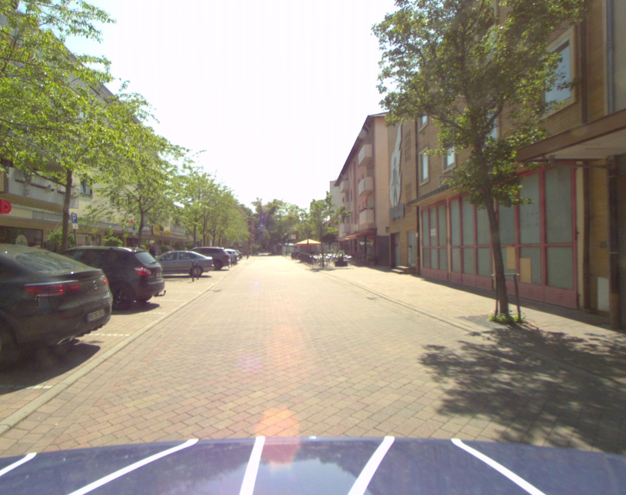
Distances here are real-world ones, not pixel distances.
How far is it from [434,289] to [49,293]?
13.1m

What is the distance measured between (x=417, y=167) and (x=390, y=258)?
12964mm

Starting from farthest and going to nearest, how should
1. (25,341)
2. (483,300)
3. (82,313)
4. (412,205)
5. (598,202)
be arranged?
(412,205), (483,300), (598,202), (82,313), (25,341)

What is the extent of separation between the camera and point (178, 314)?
9501mm

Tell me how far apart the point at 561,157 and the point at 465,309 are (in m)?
5.03

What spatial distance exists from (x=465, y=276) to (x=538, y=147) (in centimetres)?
791

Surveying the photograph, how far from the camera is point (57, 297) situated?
4453 mm

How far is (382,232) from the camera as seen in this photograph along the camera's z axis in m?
32.8

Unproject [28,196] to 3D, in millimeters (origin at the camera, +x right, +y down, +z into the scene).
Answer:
(-14744, -2617, 17824)

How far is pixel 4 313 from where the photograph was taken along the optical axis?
13.4 feet

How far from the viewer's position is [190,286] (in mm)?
16223

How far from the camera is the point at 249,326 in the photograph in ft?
26.1

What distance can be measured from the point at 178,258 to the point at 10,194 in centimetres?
856

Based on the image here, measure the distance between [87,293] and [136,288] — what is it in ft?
13.8

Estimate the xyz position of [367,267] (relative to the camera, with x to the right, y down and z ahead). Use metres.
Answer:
(4.15, 1.57, 31.90)

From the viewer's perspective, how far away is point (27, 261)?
487 cm

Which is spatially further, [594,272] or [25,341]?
[594,272]

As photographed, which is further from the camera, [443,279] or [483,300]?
[443,279]

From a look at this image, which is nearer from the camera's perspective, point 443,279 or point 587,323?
point 587,323

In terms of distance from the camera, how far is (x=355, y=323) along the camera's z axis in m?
8.70

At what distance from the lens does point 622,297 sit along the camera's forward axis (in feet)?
24.0

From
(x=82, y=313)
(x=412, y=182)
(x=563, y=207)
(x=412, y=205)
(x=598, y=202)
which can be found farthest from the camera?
(x=412, y=182)

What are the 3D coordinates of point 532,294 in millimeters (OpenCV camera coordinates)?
(5623, 1222, 10921)
